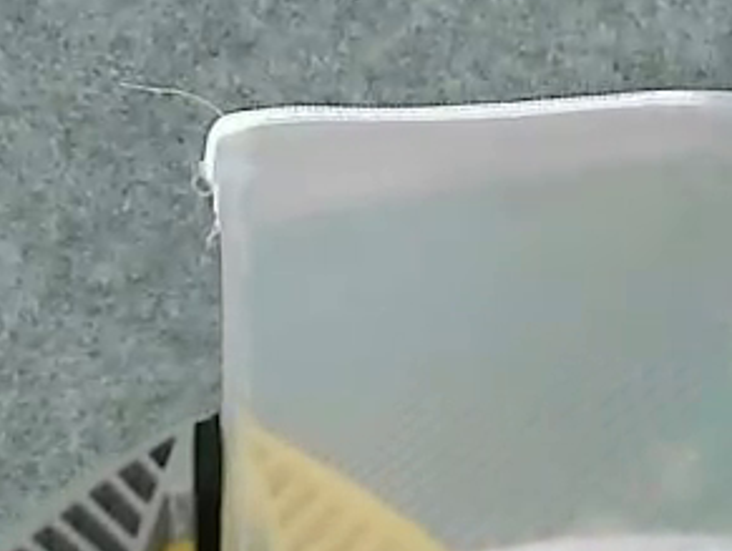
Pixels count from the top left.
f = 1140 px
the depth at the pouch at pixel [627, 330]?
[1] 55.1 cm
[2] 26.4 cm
[2] 26.4 cm
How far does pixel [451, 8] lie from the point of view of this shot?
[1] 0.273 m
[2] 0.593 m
[1] 0.273 m
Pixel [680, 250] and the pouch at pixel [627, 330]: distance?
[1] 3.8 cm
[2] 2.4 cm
[2] 2.4 cm
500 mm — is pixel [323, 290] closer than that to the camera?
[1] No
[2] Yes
[2] Yes
